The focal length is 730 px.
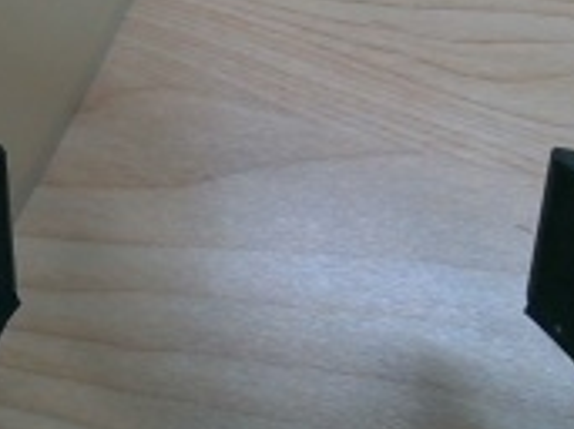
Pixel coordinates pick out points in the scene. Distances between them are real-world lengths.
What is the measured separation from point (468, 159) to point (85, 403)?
83mm

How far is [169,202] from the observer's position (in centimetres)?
13.7

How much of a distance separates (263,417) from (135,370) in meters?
0.022

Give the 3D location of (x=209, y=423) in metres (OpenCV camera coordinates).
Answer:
(-0.013, 0.033, 0.120)

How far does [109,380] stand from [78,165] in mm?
43

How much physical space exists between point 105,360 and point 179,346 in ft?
0.041

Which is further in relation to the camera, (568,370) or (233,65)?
(233,65)

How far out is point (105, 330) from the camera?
0.413 ft

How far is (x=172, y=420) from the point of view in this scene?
12.0cm

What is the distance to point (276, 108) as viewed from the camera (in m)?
0.148

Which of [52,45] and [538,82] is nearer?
[52,45]

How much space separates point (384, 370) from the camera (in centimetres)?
12.6

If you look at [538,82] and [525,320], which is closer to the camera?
[525,320]

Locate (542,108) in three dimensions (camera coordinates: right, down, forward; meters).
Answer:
(0.050, -0.021, 0.151)

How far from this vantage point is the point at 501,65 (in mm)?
155

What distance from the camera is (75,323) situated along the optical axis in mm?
126

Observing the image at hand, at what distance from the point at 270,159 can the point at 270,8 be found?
0.039m

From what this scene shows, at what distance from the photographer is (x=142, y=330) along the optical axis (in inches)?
4.97

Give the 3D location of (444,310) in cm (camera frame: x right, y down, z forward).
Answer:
(2.6, 1.6, 13.1)

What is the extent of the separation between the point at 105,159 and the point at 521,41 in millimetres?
91

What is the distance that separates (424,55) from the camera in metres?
0.156
